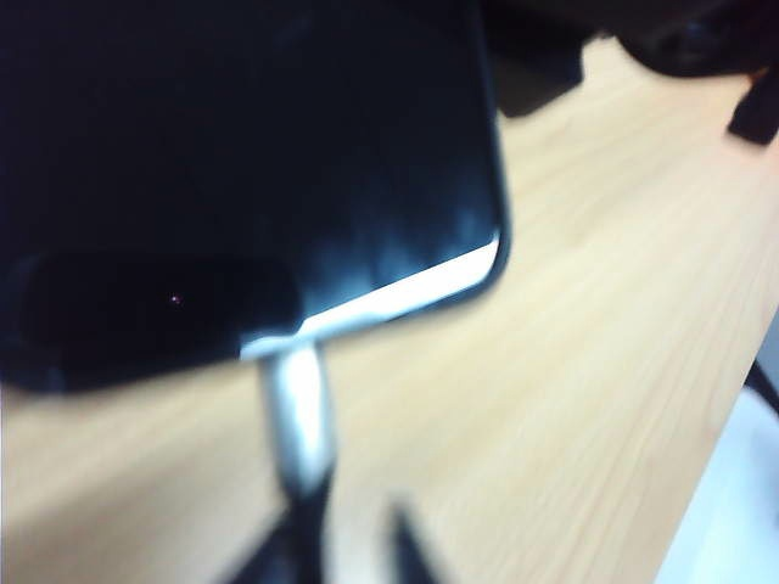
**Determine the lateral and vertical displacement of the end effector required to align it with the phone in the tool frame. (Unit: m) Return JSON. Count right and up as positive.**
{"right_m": -0.011, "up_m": 0.057}

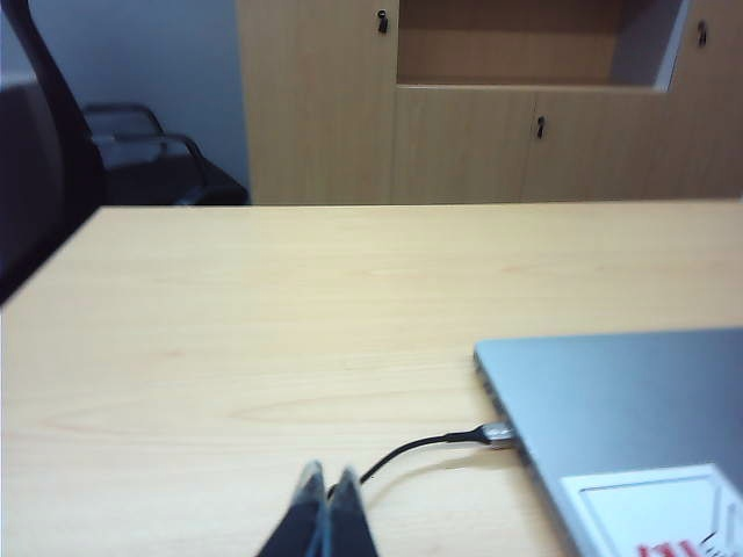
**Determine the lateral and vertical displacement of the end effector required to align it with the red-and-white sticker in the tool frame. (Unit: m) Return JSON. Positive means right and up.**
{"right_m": 0.150, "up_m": -0.151}

